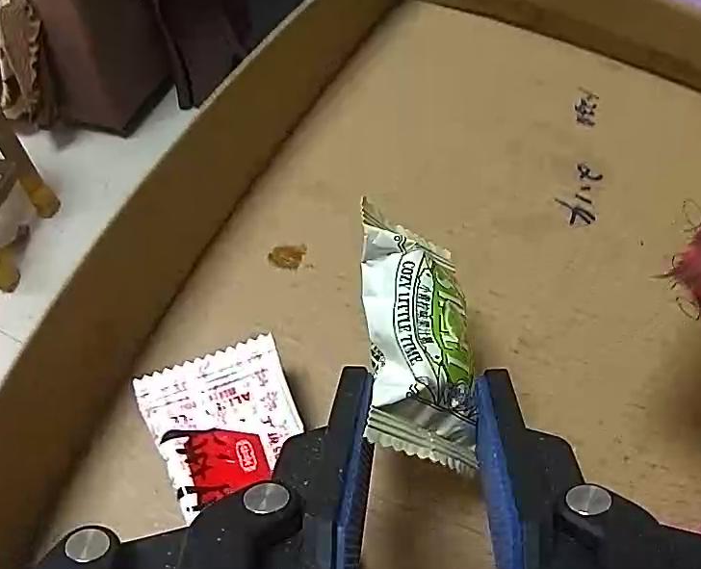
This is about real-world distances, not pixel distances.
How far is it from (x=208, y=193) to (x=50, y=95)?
1.34 metres

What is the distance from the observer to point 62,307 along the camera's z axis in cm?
13.3

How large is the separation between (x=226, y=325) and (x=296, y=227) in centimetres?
3.9

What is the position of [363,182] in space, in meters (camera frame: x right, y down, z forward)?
(0.004, -0.033, 0.193)

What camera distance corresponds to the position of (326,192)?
0.19 metres

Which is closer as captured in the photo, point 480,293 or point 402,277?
point 402,277

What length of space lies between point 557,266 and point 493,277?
21 mm

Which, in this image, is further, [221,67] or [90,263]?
[221,67]

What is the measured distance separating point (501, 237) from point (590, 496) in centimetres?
11.2

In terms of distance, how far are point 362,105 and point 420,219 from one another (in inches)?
2.30

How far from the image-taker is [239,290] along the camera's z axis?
0.17 m

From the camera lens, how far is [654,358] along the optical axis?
0.508 ft

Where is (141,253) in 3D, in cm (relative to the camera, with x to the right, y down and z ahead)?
(-5.7, -0.7, 15.5)

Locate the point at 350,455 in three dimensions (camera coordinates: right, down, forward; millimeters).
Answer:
(0, 28, 94)

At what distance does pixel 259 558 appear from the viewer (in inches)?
2.89

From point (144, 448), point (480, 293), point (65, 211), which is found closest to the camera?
point (144, 448)

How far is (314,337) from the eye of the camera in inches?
6.45

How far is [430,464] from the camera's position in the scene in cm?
14.3

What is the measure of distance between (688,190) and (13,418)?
22.4 cm

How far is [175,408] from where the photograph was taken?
0.463ft

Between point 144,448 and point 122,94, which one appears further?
point 122,94

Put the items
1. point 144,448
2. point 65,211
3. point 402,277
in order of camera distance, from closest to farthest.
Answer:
1. point 402,277
2. point 144,448
3. point 65,211

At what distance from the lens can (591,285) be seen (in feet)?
0.55
